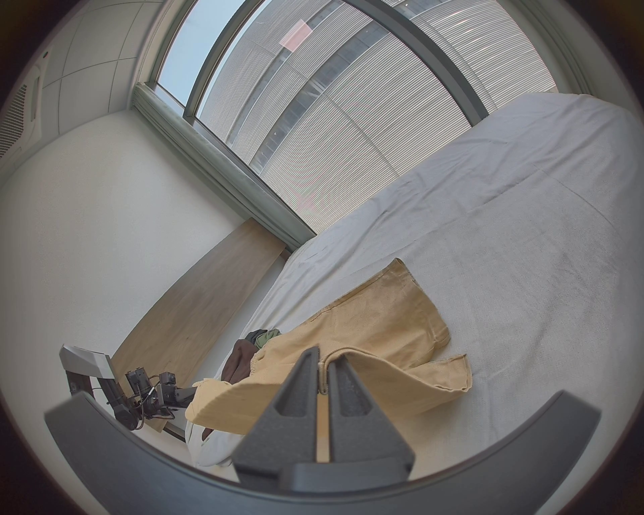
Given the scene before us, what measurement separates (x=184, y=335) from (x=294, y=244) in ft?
3.297

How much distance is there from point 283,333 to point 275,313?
0.193 meters

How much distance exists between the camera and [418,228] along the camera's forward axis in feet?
1.353

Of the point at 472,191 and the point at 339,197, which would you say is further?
the point at 339,197

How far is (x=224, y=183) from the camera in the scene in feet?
3.901

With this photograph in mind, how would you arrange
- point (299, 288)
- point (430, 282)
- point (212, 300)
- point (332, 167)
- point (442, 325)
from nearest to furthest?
point (442, 325) → point (430, 282) → point (299, 288) → point (212, 300) → point (332, 167)

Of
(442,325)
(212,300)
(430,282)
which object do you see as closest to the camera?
(442,325)

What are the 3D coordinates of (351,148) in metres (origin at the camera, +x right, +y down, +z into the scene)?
(0.183, -0.671, 0.949)

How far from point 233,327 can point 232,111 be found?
5.028 feet

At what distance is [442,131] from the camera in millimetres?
704

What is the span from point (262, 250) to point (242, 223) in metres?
0.281

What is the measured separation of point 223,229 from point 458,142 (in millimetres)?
1532

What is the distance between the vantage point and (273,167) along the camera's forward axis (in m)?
1.185

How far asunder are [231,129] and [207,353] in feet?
5.093

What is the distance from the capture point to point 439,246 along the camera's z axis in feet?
1.028

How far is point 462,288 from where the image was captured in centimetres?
21.6

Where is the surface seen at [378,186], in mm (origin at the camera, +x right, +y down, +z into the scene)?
(360, -458, 1033)

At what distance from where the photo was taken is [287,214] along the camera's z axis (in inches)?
50.71

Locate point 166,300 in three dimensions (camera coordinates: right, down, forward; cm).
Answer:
(-84.7, 23.1, 73.2)

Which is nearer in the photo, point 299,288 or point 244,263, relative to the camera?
point 299,288

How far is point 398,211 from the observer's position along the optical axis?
564 millimetres

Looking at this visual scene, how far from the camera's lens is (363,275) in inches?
18.05
